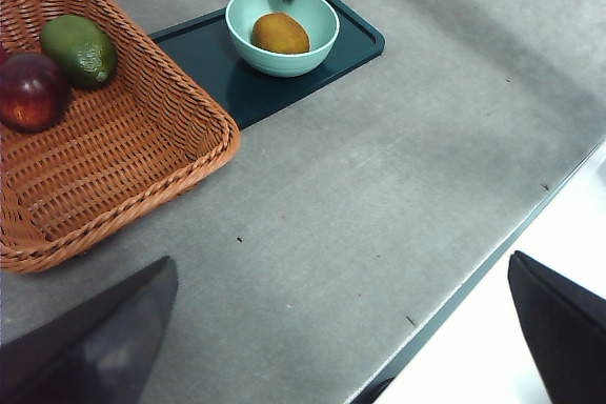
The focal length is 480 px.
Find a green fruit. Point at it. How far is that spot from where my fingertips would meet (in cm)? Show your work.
Where the fingertips would meet: at (348, 266), depth ≈ 12.3 cm
Green fruit: at (71, 38), depth ≈ 43.3 cm
Forward = object depth - fingertip depth = 43.3 - 12.3 = 31.0 cm
Right of the fingertips ≈ -24.8 cm
Down from the fingertips ≈ -13.2 cm
Total distance = sqrt(forward^2 + right^2 + down^2) = sqrt(31.0^2 + (-24.8)^2 + (-13.2)^2) = 41.8 cm
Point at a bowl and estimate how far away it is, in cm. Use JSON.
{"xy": [256, 1], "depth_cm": 54.4}
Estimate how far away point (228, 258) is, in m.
0.398
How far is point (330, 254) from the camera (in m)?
0.416
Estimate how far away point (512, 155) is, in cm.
52.8
